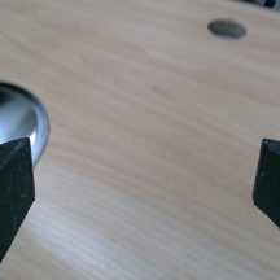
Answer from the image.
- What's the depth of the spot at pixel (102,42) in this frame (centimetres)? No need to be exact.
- roughly 34 cm
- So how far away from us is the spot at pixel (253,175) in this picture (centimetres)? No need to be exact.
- roughly 23 cm
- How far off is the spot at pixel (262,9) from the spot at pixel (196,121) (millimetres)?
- roughly 253 mm
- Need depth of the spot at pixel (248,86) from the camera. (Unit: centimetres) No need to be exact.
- roughly 30 cm
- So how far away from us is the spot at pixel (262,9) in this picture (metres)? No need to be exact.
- roughly 0.41 m
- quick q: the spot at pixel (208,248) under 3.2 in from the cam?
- no
